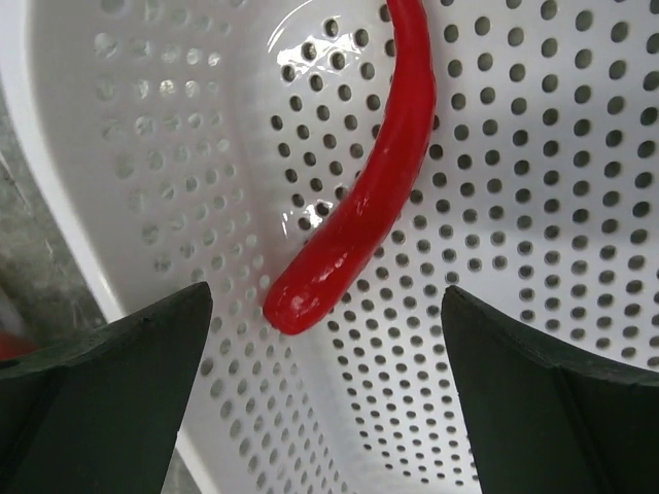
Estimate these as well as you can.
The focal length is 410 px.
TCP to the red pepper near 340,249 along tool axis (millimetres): 21
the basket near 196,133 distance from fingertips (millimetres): 77
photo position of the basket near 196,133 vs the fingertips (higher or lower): higher
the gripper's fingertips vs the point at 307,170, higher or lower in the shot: lower
